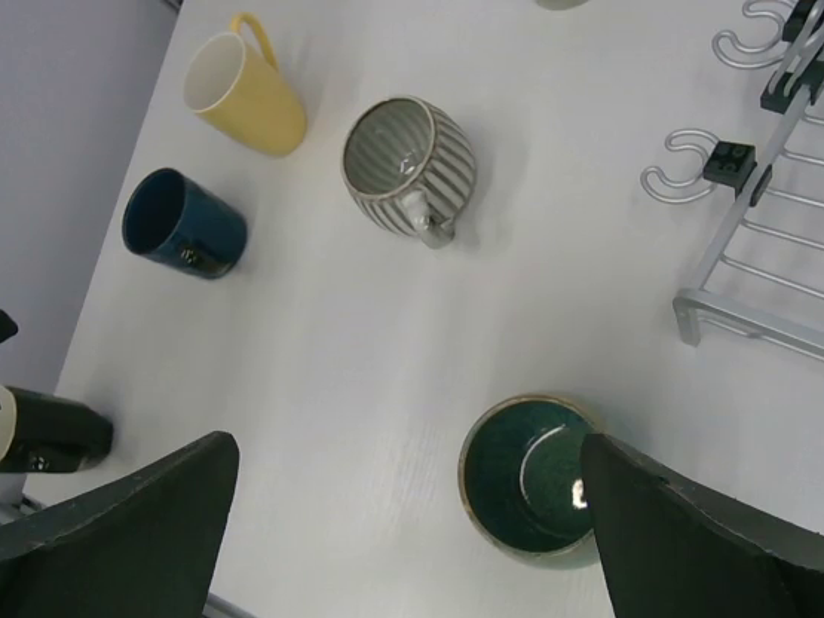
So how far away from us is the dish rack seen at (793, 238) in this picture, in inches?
About 14.2 in from the camera.
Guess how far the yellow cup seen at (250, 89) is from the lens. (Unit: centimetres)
About 52.1 cm from the camera.
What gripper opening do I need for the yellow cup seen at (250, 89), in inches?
I'd put it at 3.5 in.
